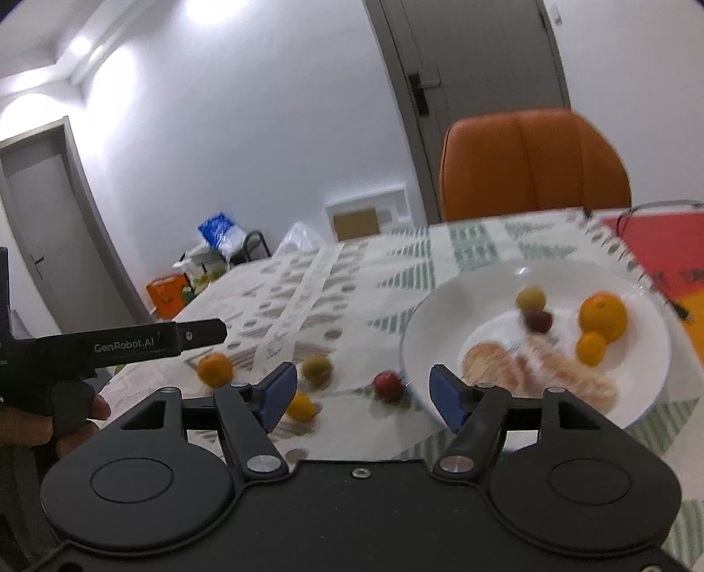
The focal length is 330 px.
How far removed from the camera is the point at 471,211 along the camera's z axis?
650 millimetres

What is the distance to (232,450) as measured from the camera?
60 millimetres

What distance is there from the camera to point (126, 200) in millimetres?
2058

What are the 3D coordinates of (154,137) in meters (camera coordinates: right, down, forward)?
(-1.418, -1.047, 1.743)

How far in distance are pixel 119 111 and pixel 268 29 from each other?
1.34 meters

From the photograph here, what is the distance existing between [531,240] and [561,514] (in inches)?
16.20

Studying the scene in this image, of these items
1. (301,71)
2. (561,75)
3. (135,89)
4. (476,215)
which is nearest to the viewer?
(476,215)

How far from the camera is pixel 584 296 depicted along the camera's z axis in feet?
0.79

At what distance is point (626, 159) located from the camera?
86.7 cm

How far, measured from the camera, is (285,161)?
171.2 cm

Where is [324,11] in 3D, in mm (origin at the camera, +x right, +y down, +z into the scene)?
(-189, -1429, 1224)

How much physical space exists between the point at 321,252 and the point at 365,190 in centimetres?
124.3

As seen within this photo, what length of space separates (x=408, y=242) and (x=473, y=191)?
10.58 inches

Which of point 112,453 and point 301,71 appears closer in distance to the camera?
point 112,453

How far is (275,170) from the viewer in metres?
1.75

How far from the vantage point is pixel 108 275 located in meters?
2.18

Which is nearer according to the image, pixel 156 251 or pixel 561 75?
pixel 561 75

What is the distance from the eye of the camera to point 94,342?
0.413 feet

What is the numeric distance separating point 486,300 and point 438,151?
4.766ft

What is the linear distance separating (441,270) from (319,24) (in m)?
1.64

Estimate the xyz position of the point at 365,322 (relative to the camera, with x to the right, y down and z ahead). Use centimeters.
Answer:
(0.4, 3.3, 33.6)

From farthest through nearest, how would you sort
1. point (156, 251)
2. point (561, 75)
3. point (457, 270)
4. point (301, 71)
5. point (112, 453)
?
point (156, 251), point (301, 71), point (561, 75), point (457, 270), point (112, 453)

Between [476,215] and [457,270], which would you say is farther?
[476,215]
